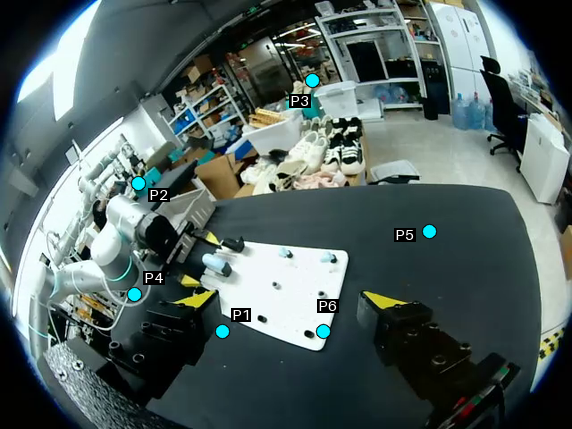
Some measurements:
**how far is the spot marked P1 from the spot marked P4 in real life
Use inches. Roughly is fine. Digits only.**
19

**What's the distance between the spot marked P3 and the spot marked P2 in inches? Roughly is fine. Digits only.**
78

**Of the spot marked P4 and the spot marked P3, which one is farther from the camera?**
spot marked P3

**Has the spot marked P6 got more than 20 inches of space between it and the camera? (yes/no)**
No.

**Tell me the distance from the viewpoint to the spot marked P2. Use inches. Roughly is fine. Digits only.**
59

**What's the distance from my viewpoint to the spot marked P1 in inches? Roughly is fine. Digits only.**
11

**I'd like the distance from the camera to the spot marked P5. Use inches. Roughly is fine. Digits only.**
10

